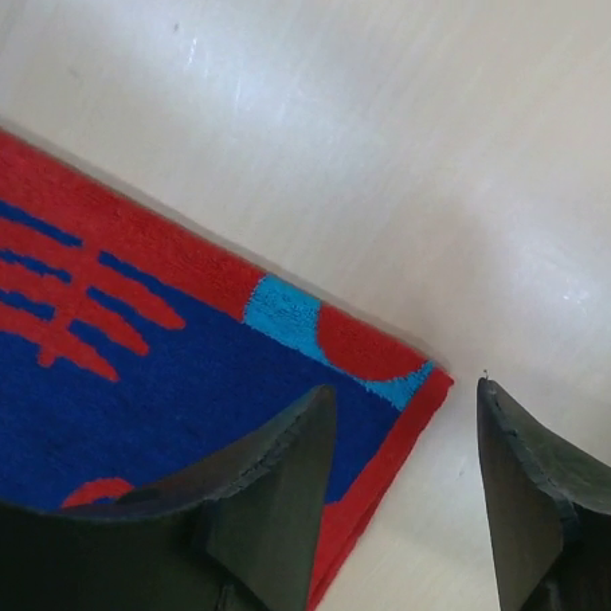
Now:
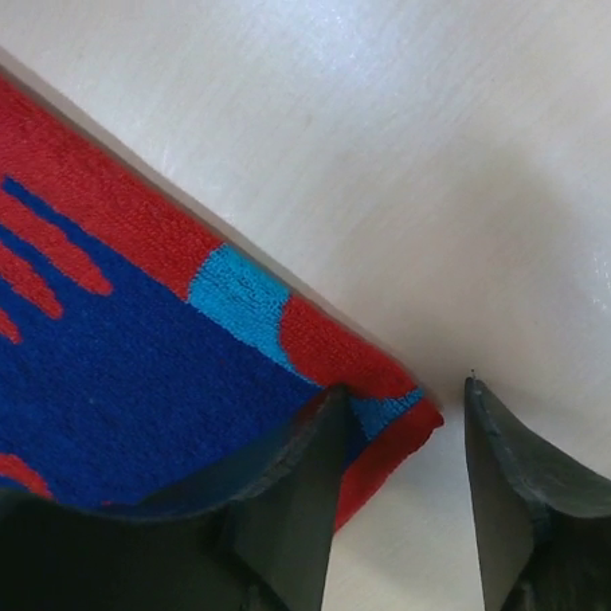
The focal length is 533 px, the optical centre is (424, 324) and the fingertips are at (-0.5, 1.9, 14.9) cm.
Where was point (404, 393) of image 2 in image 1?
[421, 367]
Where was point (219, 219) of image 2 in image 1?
[264, 259]
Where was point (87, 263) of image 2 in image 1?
[165, 307]
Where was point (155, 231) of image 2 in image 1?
[216, 271]
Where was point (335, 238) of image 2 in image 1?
[352, 263]
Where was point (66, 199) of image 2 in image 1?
[148, 259]
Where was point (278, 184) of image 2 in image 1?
[306, 228]
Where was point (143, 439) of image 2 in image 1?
[221, 442]
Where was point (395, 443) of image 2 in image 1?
[419, 410]
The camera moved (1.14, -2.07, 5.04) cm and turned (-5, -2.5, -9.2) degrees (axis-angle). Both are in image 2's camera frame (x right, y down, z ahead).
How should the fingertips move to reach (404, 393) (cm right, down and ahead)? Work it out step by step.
Same point in image 1: (421, 367)
Lens distortion: small
Without the rotation = (421, 367) rotated by (5, 2.5, 9.2) degrees = (441, 321)
Disparity in y = 321 - 393 = -72 px
Pixels from centre = 321 - 324 = -3 px
Depth = (focal length × move down - pixels from centre × move ahead) / disparity = (533 × (-2.07) - (-3) × 5.04) / (-72) = (-1103.31 - (-15.12)) / (-72) = -1088.19 / (-72) = 15.1 cm
Right of the camera = (x - centre x) × depth / focal length = (404 - 424) × 15.1 / 533 = -0.6 cm
Down from the camera = (y - centre y) × depth / focal length = (393 - 324) × 15.1 / 533 = 2.0 cm
Offset = (right, down, depth) - fingertips = (-0.6, 2.0, 15.1) - (-0.5, 1.9, 14.9) = (-0.1, 0.1, 0.2) cm
Between the fingers? yes
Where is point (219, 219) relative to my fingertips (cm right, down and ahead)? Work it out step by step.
Same point in image 1: (264, 259)
Lens distortion: small
Without the rotation = (264, 259) rotated by (5, 2.5, 9.2) degrees = (303, 189)
Disparity in x = 303 - 219 = 84 px
Pixels from centre = 303 - 424 = -121 px
Depth = (focal length × move right - pixels from centre × move ahead) / disparity = (533 × 1.14 - (-121) × 5.04) / 84 = (607.62 - (-609.84)) / 84 = 1217.46 / 84 = 14.5 cm
Right of the camera = (x - centre x) × depth / focal length = (219 - 424) × 14.5 / 533 = -5.6 cm
Down from the camera = (y - centre y) × depth / focal length = (219 - 324) × 14.5 / 533 = -2.9 cm
Offset = (right, down, depth) - fingertips = (-5.6, -2.9, 14.5) - (-0.5, 1.9, 14.9) = (-5.1, -4.8, -0.4) cm
Between the fingers? no
